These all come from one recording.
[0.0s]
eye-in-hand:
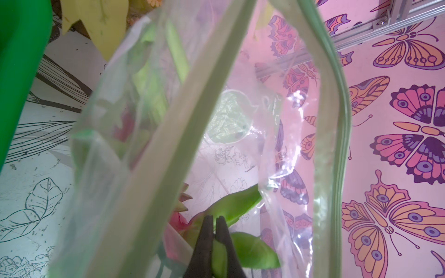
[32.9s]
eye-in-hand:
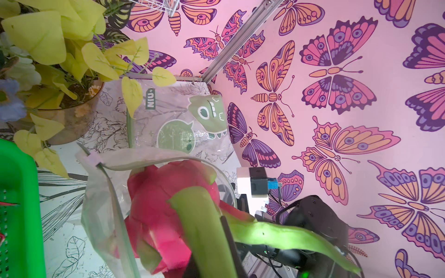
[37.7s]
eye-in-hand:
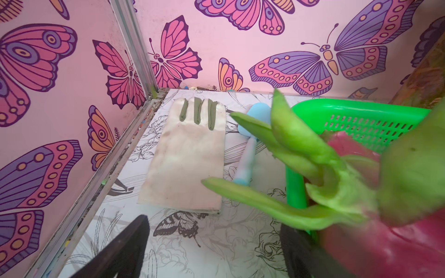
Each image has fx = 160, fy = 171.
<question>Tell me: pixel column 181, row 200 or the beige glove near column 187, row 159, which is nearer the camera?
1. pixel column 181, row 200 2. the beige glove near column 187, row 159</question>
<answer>1. pixel column 181, row 200</answer>
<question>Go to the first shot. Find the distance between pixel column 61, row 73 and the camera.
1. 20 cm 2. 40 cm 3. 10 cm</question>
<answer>1. 20 cm</answer>
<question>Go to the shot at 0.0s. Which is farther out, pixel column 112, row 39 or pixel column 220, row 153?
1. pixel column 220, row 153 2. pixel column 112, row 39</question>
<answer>1. pixel column 220, row 153</answer>
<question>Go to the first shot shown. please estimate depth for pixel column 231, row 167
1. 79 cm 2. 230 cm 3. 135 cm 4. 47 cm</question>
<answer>4. 47 cm</answer>
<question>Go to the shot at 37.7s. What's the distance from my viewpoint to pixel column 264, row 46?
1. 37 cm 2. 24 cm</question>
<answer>1. 37 cm</answer>
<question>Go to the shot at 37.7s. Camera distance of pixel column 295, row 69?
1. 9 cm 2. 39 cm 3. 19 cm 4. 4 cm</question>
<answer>2. 39 cm</answer>
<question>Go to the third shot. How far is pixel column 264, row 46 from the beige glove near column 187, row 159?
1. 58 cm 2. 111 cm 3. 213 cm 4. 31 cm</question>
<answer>4. 31 cm</answer>
